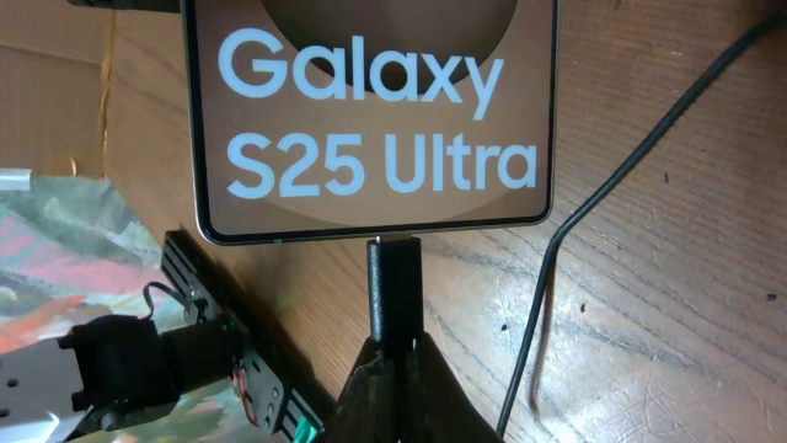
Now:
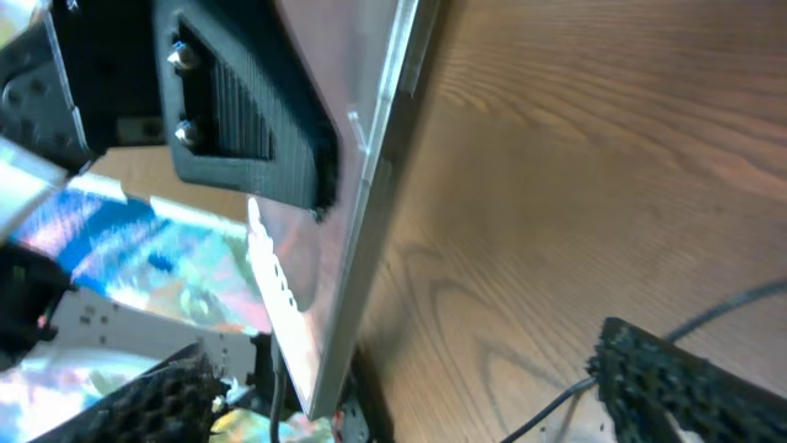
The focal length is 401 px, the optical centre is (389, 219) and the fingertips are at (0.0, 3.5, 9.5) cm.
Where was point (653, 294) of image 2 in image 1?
[623, 119]
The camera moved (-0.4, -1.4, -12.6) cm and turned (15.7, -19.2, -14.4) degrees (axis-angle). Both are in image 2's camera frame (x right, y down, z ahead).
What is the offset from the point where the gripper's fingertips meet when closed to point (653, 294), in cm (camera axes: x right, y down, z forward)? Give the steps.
In image 1: (623, 119)
Lens distortion: small
Corrected for the turn = (623, 119) rotated by (-15.7, 19.2, 14.4) degrees = (862, 318)
Shift in x = 862 − 653 = 209 px
Pixels from centre = 862 − 389 = 473 px
Depth = (focal length × move right − pixels from centre × move ahead) / shift = (401 × (-0.4) − 473 × (-12.6)) / 209 = (-160.4 − (-5959.8)) / 209 = 5799.4 / 209 = 27.7 cm
Right of the camera ≈ 18.4 cm
Down from the camera ≈ 5.3 cm
From the fingertips = (right, down, depth) − fingertips = (18.4, 5.3, 27.7) − (0.0, 3.5, 9.5) = (18.4, 1.8, 18.2) cm
Between the fingers? no
